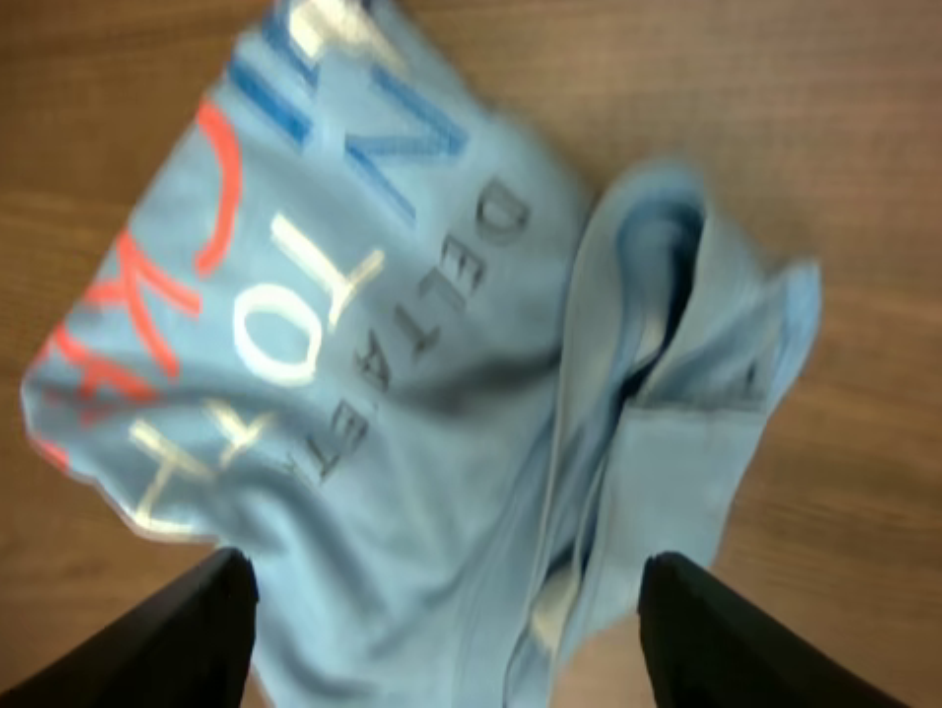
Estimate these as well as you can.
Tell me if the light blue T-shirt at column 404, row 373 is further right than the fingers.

Nope.

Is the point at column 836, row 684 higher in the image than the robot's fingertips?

Nope.

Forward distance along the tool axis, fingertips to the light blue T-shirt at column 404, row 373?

10.2cm along the approach axis.

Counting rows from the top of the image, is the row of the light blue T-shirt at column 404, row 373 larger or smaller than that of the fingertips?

The row number is smaller for the light blue T-shirt at column 404, row 373.

